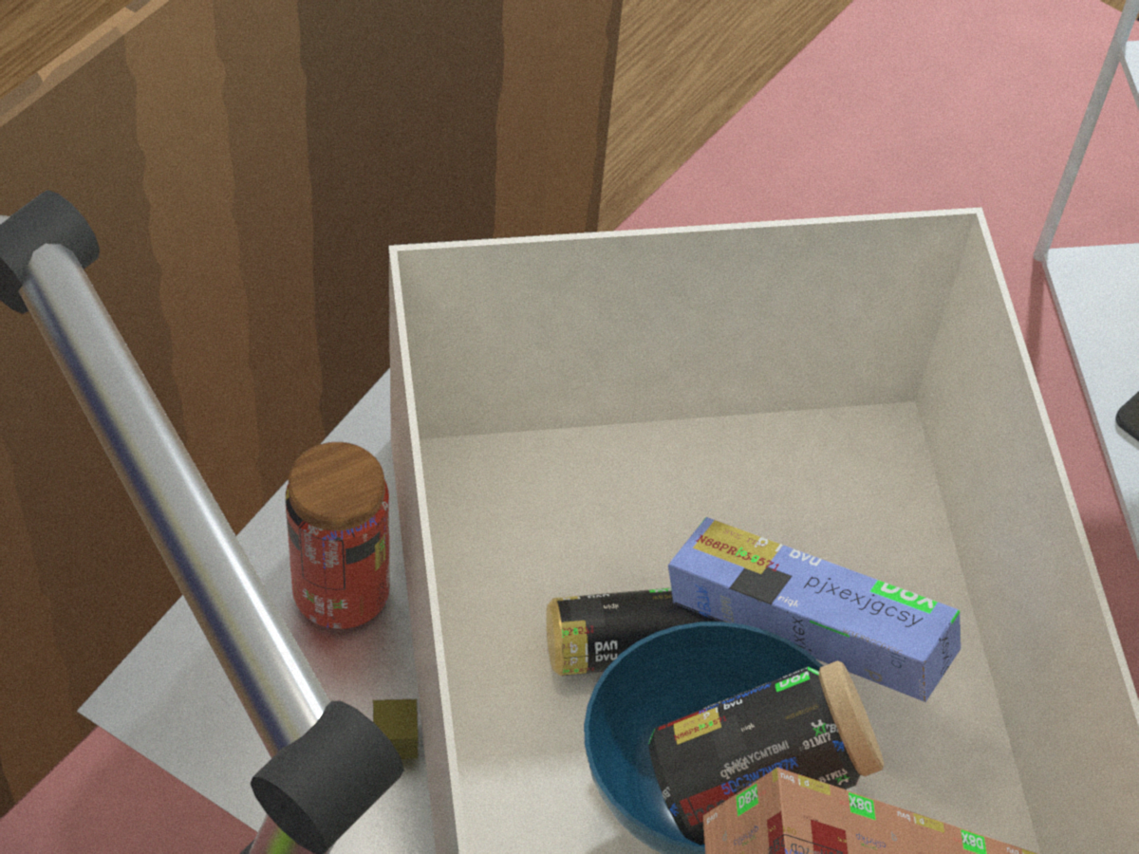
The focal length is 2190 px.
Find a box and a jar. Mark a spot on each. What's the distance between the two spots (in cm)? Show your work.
Box: at (817, 607), depth ~ 140.3 cm
Jar: at (764, 739), depth ~ 129.3 cm
Offset in the image plane ~ 8.2 cm
Depth offset = 140.3 - 129.3 = 11.0 cm
Distance = sqrt(offset in the image plane**2 + depth offset**2) = sqrt(8.2**2 + 11.0**2) = 13.7 cm
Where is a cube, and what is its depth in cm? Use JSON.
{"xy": [399, 724], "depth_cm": 144.0}
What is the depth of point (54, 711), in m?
2.18
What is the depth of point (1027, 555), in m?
1.43
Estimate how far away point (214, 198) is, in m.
1.89
